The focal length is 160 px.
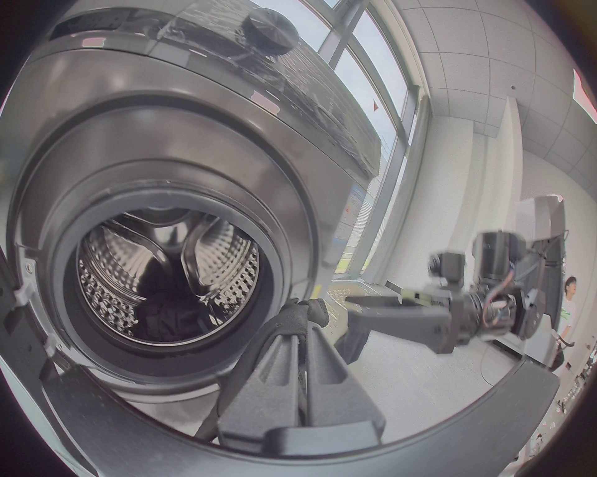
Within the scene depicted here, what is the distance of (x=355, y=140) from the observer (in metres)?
0.214

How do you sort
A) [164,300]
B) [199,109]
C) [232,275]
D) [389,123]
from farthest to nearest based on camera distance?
[389,123]
[232,275]
[164,300]
[199,109]

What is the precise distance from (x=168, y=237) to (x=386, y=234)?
209.8 cm

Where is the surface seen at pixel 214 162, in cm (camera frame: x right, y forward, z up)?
(-7.6, 12.9, 6.9)

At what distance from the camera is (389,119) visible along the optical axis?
56.33 inches

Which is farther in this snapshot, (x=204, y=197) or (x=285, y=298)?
(x=285, y=298)

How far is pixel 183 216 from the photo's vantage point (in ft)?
1.141

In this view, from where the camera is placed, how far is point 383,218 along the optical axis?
1.827 metres

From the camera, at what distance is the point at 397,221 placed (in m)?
1.870

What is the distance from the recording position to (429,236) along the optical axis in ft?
5.726

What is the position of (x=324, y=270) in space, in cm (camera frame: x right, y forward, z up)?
(5.1, 31.0, -6.2)

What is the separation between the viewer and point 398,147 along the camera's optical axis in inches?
65.92

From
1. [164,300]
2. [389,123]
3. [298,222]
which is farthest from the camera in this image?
[389,123]

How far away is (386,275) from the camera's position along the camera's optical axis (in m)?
2.069

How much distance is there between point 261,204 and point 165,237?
333 millimetres

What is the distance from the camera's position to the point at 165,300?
0.306 metres

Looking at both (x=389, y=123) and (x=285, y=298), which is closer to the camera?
(x=285, y=298)

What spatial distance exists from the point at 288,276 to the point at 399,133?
233.6cm

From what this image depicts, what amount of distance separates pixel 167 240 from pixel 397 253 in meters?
2.372

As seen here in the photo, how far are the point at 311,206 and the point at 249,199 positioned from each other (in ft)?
0.296

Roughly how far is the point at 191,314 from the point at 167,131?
393 mm

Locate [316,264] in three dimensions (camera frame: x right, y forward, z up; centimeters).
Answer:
(3.3, 28.6, -4.7)

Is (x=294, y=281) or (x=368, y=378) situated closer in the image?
(x=294, y=281)
